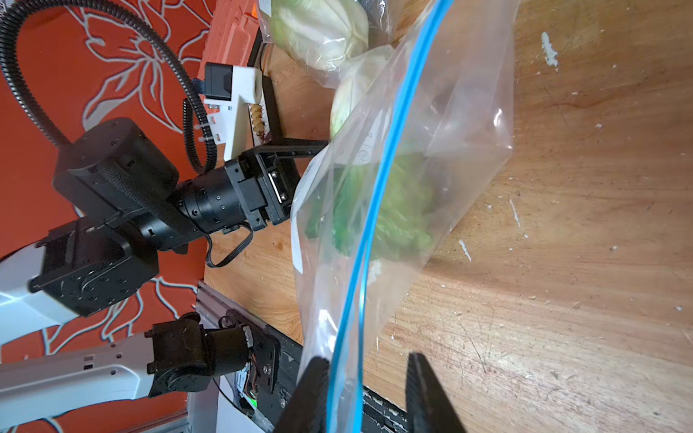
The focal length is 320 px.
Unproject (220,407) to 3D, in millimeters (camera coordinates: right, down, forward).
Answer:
(-235, 334, 653)

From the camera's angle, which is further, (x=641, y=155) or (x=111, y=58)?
(x=111, y=58)

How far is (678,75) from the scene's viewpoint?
166mm

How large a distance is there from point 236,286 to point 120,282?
0.338 m

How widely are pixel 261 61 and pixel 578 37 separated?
0.528 m

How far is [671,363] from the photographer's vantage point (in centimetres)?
17.0

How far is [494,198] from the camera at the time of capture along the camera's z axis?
250mm

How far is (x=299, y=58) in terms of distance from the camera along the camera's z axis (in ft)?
1.193

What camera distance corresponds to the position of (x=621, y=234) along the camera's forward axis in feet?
0.611

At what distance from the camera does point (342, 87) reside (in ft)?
0.960

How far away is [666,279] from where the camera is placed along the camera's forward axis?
170 millimetres

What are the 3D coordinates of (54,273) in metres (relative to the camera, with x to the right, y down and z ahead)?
(-0.248, 0.044, 0.296)

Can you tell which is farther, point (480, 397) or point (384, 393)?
point (384, 393)

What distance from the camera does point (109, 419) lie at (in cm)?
74.1

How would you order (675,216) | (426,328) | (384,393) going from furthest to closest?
(384,393)
(426,328)
(675,216)

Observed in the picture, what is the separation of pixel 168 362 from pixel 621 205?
20.35 inches

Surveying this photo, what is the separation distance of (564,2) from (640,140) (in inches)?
4.32

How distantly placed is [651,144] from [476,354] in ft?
0.599

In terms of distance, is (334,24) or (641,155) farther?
(334,24)

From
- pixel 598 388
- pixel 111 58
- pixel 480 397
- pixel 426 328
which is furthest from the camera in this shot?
pixel 111 58

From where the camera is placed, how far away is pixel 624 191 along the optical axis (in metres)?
0.185

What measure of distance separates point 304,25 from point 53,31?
0.617m

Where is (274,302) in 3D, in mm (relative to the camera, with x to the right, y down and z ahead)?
(-110, 123, 521)
